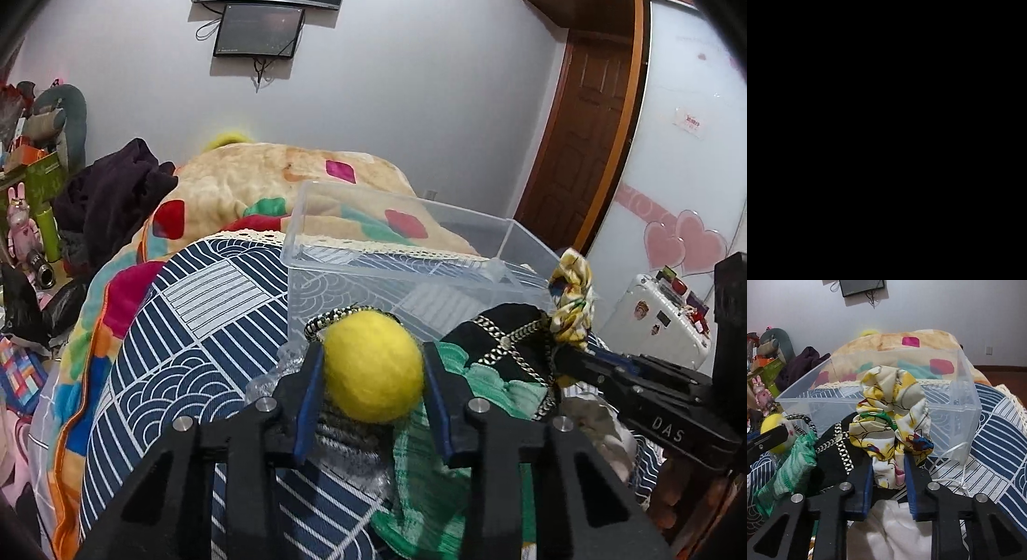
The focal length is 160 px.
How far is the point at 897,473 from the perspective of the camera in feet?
0.345

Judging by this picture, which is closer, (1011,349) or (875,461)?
(875,461)

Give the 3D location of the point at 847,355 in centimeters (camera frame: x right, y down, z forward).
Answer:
(-7.9, -12.8, 28.8)

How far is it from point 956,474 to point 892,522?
9.1cm

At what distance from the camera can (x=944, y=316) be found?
47.61 inches

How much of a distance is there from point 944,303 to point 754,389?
5.738ft

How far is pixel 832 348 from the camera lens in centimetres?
149.3

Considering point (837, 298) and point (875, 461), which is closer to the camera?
point (875, 461)

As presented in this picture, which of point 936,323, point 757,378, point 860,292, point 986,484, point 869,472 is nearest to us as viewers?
point 869,472

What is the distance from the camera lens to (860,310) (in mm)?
1227

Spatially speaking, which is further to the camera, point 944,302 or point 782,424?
point 944,302

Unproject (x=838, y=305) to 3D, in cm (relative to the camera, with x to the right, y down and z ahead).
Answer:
(-46.9, -110.5, 118.5)

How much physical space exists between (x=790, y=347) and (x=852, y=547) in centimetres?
188.4

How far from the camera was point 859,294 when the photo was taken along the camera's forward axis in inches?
43.80

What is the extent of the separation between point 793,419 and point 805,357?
73.2cm

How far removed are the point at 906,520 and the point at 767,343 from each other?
1.982 metres

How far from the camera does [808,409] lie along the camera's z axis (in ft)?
0.573

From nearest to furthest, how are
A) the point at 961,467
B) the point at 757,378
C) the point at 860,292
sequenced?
the point at 961,467 < the point at 757,378 < the point at 860,292

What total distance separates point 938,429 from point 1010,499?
0.353 ft

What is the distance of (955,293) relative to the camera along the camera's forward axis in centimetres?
102.4

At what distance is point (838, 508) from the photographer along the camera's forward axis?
0.061 metres

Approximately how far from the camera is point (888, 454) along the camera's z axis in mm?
107

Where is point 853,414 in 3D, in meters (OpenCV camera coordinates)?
(-0.033, -0.005, 0.153)
